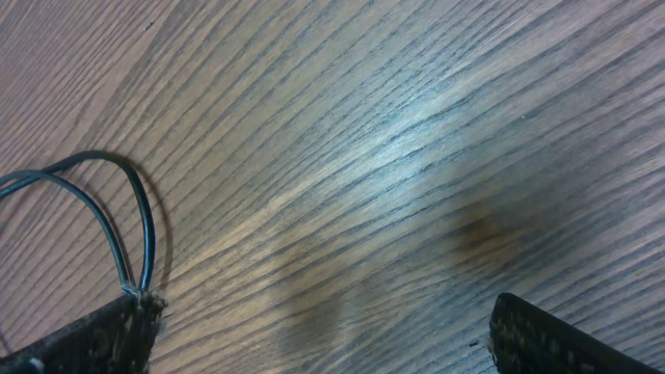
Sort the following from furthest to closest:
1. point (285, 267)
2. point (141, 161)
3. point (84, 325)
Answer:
point (141, 161)
point (285, 267)
point (84, 325)

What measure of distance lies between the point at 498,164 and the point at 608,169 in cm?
3.5

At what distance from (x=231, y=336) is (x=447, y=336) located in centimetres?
10.5

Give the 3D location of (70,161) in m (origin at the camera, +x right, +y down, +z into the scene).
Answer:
(-0.161, -0.015, 0.207)

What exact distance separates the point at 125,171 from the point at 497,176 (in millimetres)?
191

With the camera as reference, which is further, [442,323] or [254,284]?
[254,284]

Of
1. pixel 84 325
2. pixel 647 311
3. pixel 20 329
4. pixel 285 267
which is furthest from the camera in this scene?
pixel 20 329

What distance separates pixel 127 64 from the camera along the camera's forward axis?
19.2cm

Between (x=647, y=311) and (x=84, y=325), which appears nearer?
(x=84, y=325)

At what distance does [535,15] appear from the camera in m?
0.12

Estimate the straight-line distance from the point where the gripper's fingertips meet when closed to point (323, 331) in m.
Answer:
0.07

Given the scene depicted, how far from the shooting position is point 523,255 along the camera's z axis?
12.6cm

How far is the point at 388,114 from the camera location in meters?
0.14

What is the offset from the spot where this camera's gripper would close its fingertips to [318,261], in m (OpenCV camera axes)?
(-0.005, 0.000, 0.059)

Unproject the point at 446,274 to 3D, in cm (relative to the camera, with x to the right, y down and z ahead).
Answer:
(4.7, 3.6, 13.6)

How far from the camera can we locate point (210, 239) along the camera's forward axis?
0.570ft

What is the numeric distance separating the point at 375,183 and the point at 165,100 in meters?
0.12

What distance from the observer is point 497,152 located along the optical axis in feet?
0.42

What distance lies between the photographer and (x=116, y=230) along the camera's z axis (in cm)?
19.6

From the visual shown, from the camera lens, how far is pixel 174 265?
18.2cm

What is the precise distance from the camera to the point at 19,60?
0.734 ft

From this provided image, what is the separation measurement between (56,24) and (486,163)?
0.26 m

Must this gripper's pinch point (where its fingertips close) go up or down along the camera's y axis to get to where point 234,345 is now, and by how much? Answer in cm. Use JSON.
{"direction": "down", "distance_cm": 4.6}

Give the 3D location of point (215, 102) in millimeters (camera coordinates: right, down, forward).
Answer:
(-58, -42, 172)

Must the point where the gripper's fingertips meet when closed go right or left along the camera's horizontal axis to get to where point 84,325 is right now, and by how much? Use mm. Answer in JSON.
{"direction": "left", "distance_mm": 52}

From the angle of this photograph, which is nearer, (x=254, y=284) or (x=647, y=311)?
(x=647, y=311)
